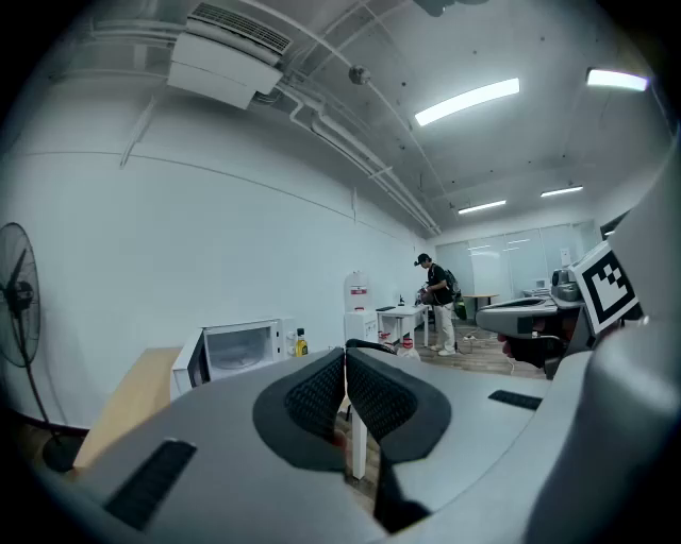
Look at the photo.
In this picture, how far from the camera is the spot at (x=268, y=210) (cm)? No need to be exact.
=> 135 centimetres.
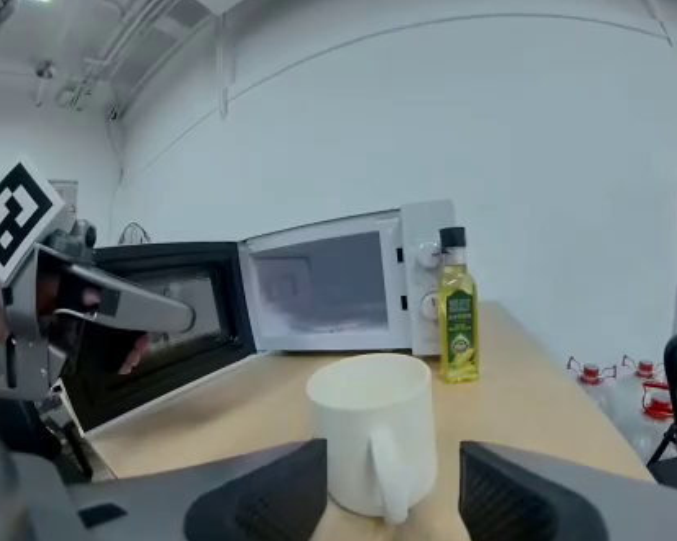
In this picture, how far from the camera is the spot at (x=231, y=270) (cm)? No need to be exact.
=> 49 centimetres.
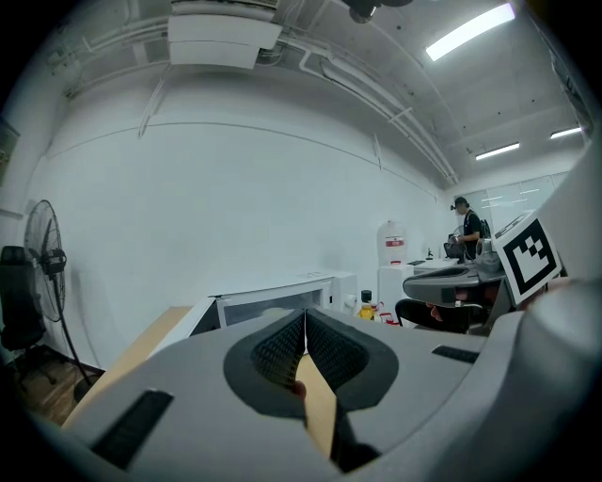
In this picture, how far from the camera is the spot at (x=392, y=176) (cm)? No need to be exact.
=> 181 centimetres.
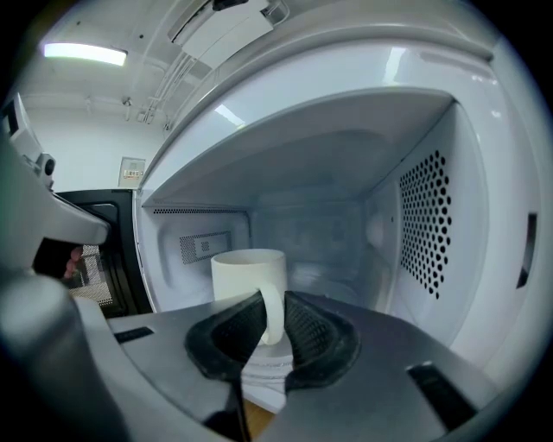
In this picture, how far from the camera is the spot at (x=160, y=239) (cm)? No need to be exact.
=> 16 centimetres.
